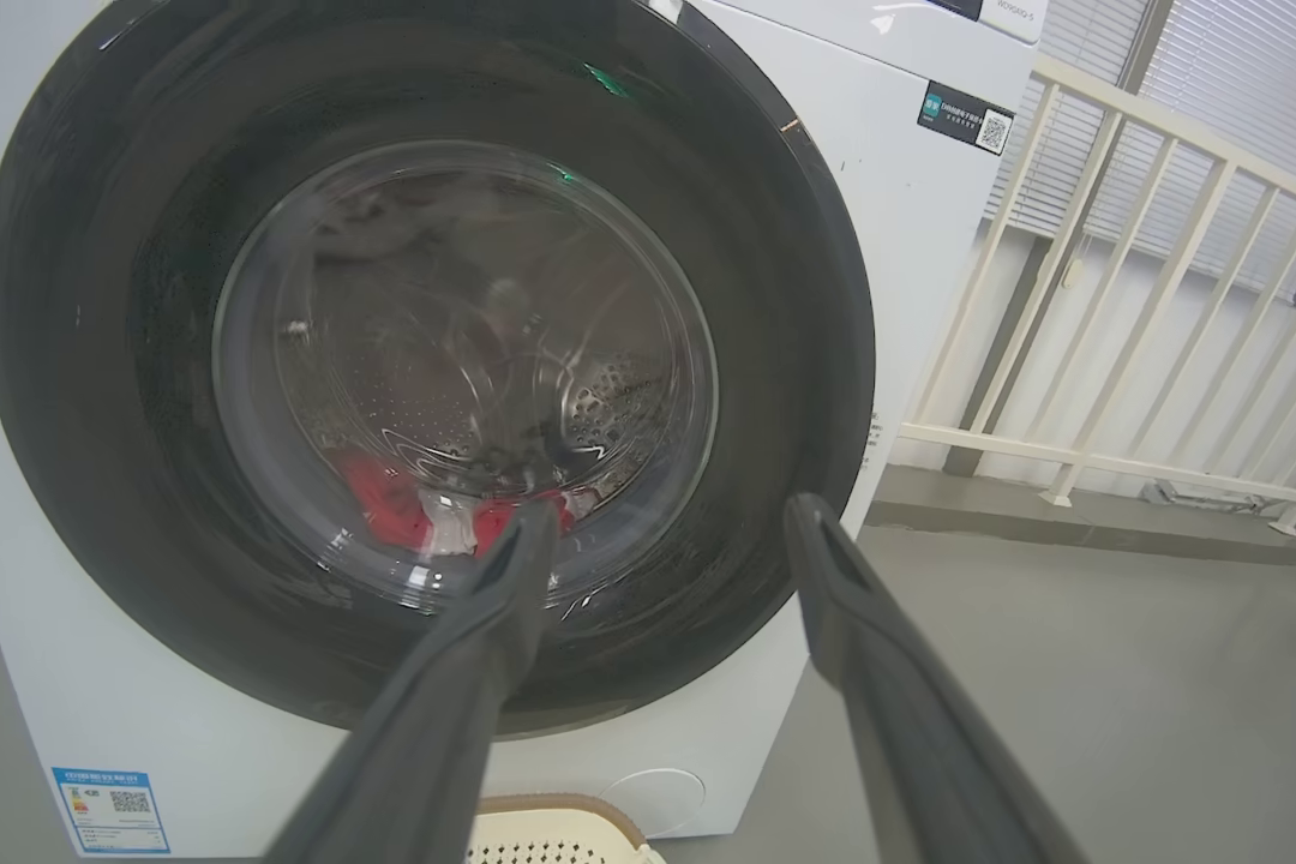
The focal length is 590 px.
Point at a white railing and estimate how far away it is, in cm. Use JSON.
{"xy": [1285, 481], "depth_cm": 180.9}
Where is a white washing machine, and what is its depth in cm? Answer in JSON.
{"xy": [378, 268], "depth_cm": 35.4}
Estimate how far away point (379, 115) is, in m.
0.278
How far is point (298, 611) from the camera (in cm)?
37.1
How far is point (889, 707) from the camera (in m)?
0.065
